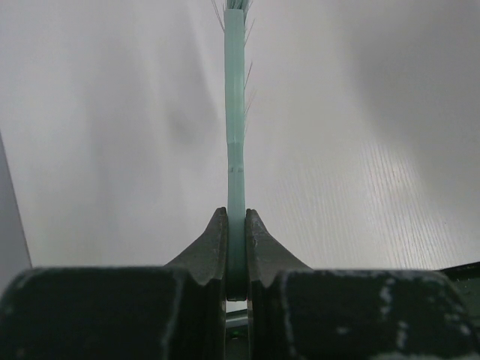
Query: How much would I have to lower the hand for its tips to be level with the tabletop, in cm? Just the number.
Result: 20.9
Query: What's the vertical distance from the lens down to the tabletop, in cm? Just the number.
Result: 35.6
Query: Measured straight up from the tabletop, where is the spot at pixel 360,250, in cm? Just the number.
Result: 0.0
